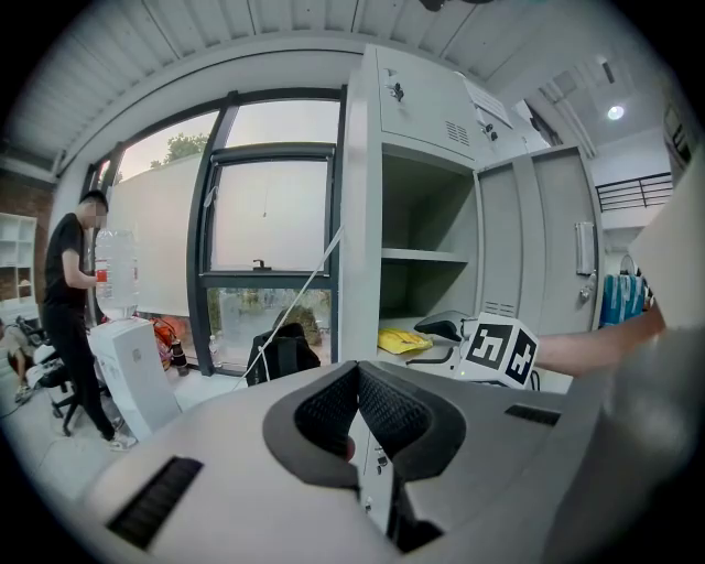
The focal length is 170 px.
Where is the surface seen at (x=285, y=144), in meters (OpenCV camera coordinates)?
(-0.431, -0.867, 0.837)

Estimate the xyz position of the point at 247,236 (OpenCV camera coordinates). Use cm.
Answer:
(-64.8, -27.3, 89.4)

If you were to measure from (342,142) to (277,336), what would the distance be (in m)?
1.23

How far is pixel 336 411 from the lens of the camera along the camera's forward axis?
73mm

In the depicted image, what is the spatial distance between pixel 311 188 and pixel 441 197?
30.22 inches

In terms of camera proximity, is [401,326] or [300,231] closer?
[401,326]

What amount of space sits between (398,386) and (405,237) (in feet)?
2.36

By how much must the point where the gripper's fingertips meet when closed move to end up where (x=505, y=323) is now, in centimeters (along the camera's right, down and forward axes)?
(16.1, -0.6, 3.5)

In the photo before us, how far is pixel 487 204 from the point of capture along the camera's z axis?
0.30 m

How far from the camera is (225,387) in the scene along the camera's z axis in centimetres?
81.1

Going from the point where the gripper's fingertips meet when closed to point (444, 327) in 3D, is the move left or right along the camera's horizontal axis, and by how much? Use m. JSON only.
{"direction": "right", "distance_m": 0.150}

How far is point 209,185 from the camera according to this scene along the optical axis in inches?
30.76

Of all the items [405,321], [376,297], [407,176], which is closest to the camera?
[376,297]

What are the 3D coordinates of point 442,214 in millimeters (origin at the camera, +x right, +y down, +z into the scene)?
(284, -215, 476)

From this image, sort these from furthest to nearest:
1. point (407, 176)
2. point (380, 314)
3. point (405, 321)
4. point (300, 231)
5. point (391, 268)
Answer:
point (300, 231), point (391, 268), point (380, 314), point (405, 321), point (407, 176)

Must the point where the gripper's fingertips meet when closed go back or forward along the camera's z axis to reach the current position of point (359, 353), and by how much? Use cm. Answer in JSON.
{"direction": "forward", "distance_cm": 18.2}

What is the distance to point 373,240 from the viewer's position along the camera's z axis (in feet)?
0.91

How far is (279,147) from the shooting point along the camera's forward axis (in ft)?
2.73

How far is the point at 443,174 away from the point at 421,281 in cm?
37.3

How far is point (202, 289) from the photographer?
85.6cm

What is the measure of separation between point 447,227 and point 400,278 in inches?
12.51

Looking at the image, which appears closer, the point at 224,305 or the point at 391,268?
the point at 391,268

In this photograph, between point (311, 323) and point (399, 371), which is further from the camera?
point (311, 323)

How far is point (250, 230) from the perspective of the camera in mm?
893

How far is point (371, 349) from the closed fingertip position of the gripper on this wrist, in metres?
0.20

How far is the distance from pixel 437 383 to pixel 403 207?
74.2 cm

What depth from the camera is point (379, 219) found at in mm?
278
